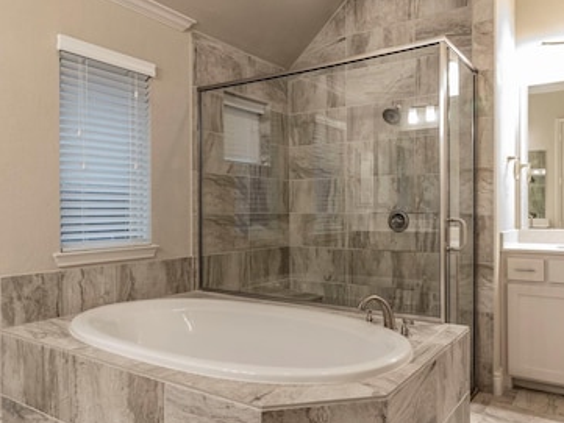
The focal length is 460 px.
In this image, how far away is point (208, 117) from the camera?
3.27m

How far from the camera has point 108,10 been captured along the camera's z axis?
2699 mm

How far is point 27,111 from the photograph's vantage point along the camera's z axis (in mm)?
2347

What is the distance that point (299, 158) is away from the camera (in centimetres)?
346

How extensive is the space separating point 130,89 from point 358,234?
5.64 ft

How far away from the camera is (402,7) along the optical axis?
3445 millimetres

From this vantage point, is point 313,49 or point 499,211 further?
point 313,49

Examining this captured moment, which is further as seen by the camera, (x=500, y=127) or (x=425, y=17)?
(x=425, y=17)

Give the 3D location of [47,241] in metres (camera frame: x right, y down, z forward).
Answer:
(-1.19, 0.16, 2.44)

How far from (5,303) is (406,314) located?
2.04 metres

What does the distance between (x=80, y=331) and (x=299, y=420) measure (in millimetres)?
1168

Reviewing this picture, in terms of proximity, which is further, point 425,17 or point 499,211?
point 425,17

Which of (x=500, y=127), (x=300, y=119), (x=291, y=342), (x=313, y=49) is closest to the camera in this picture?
(x=291, y=342)

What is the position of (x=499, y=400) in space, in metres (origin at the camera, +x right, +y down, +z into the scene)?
(1.27, 1.11, 2.60)

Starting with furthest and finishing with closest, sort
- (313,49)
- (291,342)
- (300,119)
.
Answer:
(313,49)
(300,119)
(291,342)

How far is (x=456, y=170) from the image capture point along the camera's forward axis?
2.51 meters

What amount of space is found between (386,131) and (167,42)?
1526 millimetres

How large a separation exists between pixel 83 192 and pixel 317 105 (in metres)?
1.60

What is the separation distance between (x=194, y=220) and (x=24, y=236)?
1.12 m

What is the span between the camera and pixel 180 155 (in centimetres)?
316

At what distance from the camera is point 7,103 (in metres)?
2.27

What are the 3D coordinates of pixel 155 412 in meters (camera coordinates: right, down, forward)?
(-0.42, 0.68, 1.56)

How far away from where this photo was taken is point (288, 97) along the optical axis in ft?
10.5
